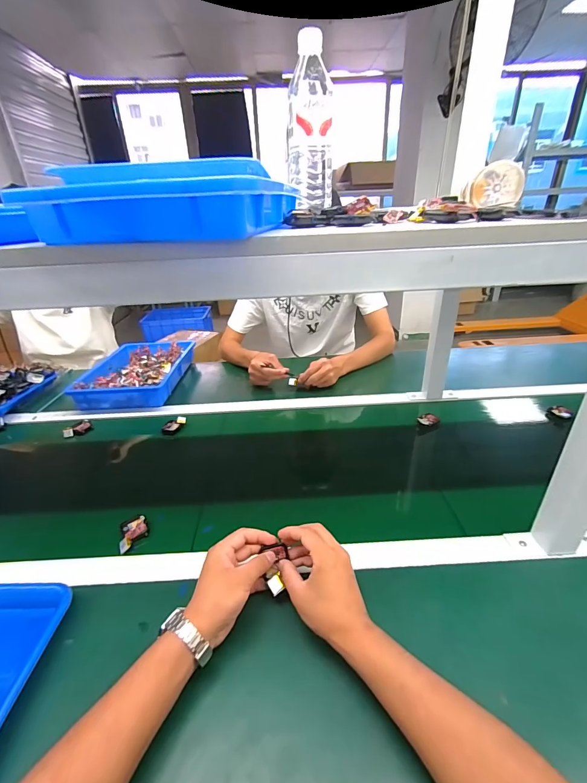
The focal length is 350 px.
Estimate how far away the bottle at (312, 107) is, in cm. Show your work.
Endpoints: (311, 27), (306, 209)
Physical size: about 25.2 cm
Size in the image = sqrt((311 - 306)^2 + (209 - 27)^2) = 182 px
Depth = focal length * physical size / size in the image = 350 * 25.2 / 182 = 48.5 cm
